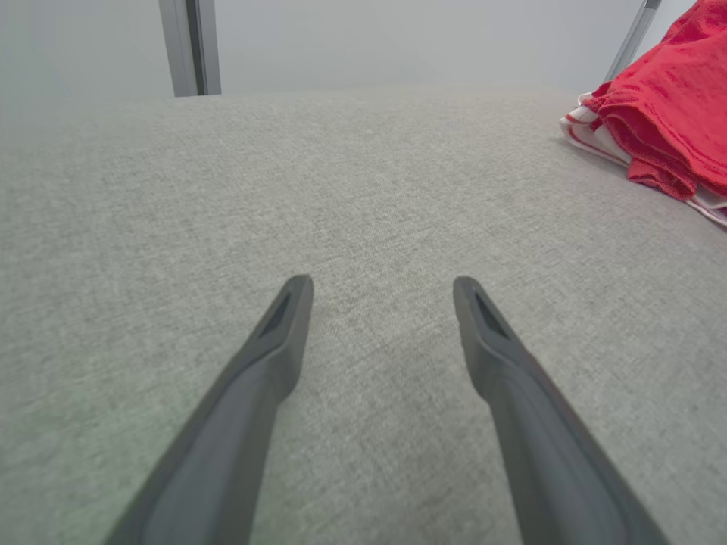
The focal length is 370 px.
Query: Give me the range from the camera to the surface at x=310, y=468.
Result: The depth at the surface at x=310, y=468 is 0.092 m.
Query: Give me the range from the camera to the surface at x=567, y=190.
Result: The depth at the surface at x=567, y=190 is 0.206 m.
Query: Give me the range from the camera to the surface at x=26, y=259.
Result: The depth at the surface at x=26, y=259 is 0.128 m.
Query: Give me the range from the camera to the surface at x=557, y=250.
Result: The depth at the surface at x=557, y=250 is 0.163 m.
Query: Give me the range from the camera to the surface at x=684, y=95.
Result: The depth at the surface at x=684, y=95 is 0.224 m.
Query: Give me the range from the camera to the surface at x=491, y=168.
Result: The depth at the surface at x=491, y=168 is 0.211 m.
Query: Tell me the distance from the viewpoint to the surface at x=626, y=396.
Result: The range from the camera to the surface at x=626, y=396 is 0.116 m.
